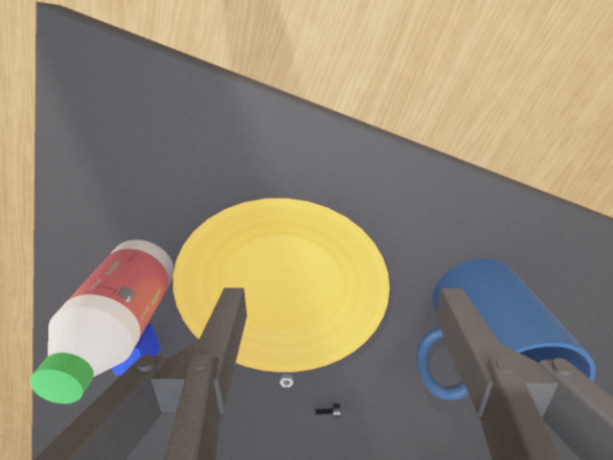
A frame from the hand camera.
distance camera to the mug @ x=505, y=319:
260 mm.
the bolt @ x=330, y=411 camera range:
411 mm.
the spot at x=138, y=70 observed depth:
251 mm.
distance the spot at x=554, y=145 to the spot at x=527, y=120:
133 mm.
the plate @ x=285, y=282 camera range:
332 mm.
